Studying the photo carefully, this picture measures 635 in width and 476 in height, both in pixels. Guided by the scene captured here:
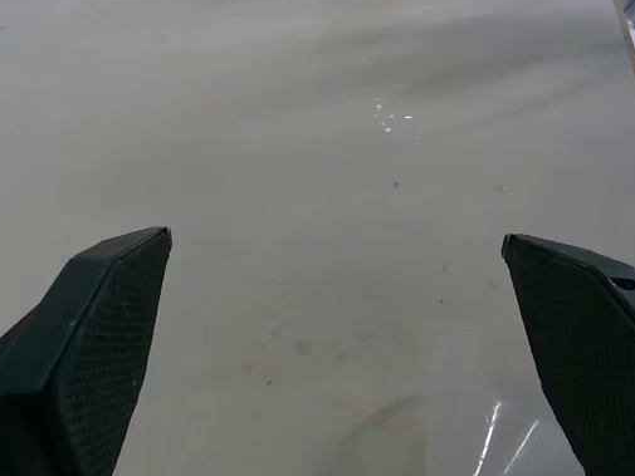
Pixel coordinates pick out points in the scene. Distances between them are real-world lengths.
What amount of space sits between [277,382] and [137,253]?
95mm

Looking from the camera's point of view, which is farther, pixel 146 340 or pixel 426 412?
pixel 426 412

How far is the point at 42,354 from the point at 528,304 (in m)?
0.084

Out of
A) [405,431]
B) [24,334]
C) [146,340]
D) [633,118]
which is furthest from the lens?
[633,118]

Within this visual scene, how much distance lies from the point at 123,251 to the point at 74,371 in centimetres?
2.5

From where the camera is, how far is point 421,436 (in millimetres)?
157

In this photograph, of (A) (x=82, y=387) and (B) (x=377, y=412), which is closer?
(A) (x=82, y=387)

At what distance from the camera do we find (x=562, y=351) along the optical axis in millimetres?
85

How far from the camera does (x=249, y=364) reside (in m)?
0.170

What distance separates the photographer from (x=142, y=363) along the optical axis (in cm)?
8.7

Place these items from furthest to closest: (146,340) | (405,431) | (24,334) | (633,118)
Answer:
(633,118)
(405,431)
(146,340)
(24,334)

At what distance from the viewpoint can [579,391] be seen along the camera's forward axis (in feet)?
0.263

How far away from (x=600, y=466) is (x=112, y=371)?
0.073m

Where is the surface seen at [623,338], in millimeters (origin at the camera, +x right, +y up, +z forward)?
(43, -14, 71)

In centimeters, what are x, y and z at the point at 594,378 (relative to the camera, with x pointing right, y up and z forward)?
(4.2, -2.1, 7.6)

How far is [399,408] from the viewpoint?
6.42 inches

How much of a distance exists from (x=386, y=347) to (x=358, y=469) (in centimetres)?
4.4

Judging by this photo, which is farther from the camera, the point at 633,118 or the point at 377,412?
the point at 633,118

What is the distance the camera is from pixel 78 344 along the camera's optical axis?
6.2 centimetres

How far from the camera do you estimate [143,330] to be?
8.8 cm

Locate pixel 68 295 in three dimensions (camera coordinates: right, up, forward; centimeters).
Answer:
(-3.5, -0.8, 6.8)

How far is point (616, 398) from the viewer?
7.2 cm

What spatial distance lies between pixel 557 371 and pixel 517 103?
24.5cm
